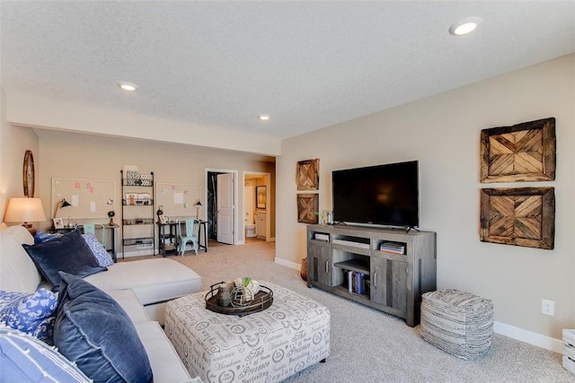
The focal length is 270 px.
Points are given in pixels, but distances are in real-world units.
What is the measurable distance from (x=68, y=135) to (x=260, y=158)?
4.14 meters

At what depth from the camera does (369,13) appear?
5.40 ft

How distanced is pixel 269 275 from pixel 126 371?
138 inches

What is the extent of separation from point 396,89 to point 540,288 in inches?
86.5

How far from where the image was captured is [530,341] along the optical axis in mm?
2328

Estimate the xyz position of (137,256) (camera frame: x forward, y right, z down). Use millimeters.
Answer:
(5738, -3155, 1383)

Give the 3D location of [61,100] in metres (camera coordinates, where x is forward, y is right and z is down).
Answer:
(3.13, -2.60, -1.06)

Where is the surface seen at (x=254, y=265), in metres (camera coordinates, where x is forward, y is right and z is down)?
(4.98, -0.60, 1.36)

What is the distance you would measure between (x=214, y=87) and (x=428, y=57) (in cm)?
197

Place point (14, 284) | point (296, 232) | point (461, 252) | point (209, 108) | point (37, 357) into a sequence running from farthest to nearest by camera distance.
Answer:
point (296, 232)
point (209, 108)
point (461, 252)
point (14, 284)
point (37, 357)

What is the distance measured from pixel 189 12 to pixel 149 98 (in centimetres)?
171

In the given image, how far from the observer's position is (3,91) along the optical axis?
2.80 m

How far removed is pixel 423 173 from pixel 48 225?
625cm

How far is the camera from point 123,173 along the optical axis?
18.4 ft

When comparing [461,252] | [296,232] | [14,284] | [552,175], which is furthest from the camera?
[296,232]

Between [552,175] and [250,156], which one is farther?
[250,156]

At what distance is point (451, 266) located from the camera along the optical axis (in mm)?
2854

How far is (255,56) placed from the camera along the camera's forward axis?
2.18 meters

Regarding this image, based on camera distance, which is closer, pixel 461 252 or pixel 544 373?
pixel 544 373

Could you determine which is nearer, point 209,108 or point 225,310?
point 225,310

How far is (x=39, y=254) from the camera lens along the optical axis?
2.26 m

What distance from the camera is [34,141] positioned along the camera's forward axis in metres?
4.51

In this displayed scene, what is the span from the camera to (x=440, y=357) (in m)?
2.15
